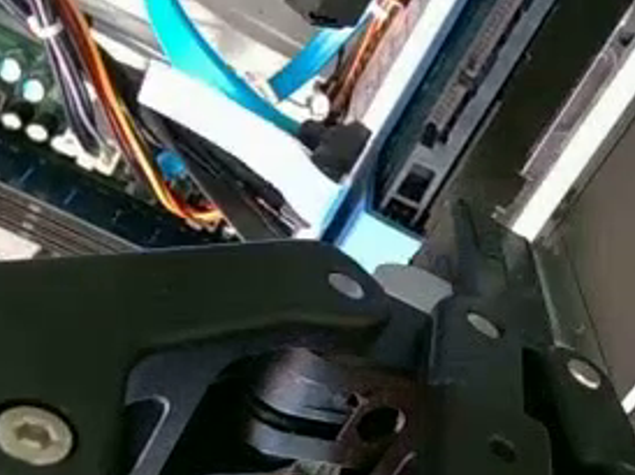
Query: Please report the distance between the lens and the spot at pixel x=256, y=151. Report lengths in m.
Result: 0.141 m.
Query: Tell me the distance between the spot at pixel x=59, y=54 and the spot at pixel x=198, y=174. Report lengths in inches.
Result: 2.0 in.
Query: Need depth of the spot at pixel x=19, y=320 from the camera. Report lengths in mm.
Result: 84 mm.
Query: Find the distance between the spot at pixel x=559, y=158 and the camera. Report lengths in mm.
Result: 186 mm.
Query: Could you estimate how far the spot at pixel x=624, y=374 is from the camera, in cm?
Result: 24.8 cm.
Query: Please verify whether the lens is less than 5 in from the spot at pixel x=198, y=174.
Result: No.
